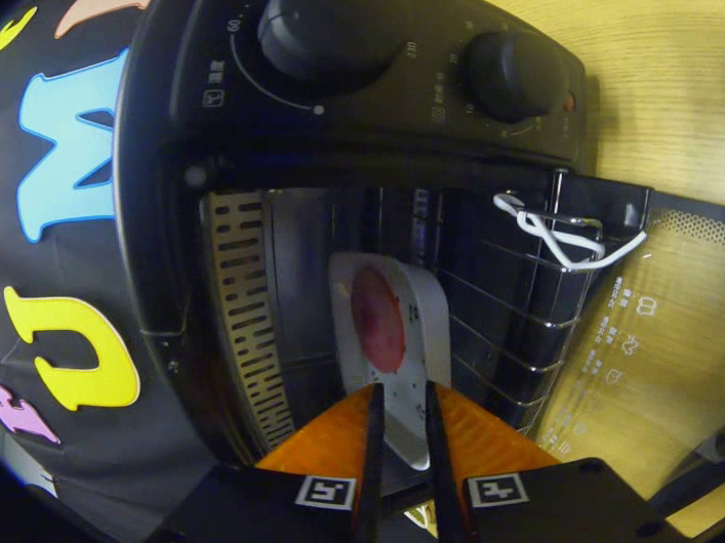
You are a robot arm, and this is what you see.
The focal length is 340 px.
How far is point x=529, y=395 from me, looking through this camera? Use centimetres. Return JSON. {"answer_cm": 14.2}
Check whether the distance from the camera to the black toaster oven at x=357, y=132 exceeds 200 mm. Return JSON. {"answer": false}
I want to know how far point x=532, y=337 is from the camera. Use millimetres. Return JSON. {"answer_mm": 134}
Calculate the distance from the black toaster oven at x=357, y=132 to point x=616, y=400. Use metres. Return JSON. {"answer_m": 0.197}
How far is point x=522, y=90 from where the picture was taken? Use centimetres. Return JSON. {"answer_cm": 7.7}
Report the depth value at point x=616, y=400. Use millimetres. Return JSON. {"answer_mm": 135}
